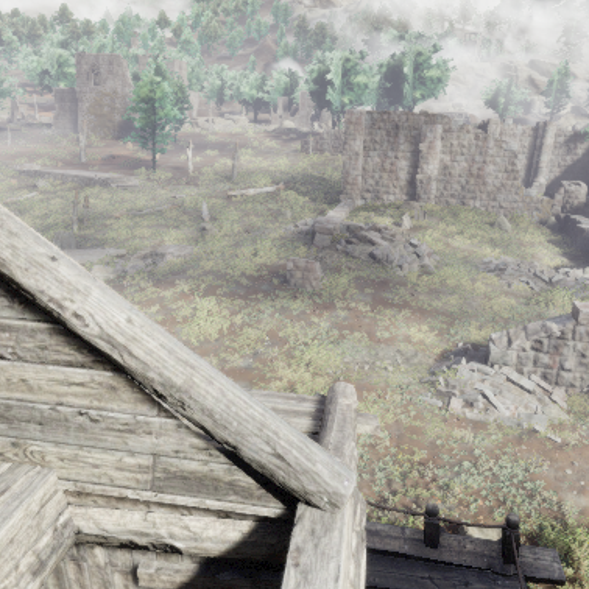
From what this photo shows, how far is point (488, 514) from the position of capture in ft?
34.7

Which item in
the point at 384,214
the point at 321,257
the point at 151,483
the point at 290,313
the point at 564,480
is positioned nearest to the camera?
the point at 151,483

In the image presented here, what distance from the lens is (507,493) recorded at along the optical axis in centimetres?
1113

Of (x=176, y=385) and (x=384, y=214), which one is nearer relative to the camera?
(x=176, y=385)

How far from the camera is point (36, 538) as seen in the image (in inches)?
170

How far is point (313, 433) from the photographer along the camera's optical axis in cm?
552

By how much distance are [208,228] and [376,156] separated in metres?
12.4

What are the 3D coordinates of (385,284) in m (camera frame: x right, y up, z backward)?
(3.92, 0.52, -20.96)

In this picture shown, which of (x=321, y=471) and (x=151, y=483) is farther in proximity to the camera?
(x=151, y=483)

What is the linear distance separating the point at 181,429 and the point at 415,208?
92.0 feet

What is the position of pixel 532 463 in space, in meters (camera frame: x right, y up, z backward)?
(5.65, -3.93, -11.86)

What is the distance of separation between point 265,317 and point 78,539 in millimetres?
13282

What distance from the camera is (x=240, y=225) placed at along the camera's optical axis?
30.9 meters

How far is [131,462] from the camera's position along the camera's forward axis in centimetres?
436

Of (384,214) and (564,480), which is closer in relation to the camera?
(564,480)

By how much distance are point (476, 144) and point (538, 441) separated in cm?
2336

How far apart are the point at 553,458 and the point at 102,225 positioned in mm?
27669

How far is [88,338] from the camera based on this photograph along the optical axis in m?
3.92

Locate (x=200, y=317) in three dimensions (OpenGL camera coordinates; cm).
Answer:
(-317, -68, -1747)

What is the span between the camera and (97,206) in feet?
119

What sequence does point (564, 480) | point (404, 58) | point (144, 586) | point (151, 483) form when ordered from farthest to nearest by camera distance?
point (404, 58)
point (564, 480)
point (144, 586)
point (151, 483)

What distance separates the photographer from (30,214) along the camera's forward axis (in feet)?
117

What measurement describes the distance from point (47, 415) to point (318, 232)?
20.4 metres
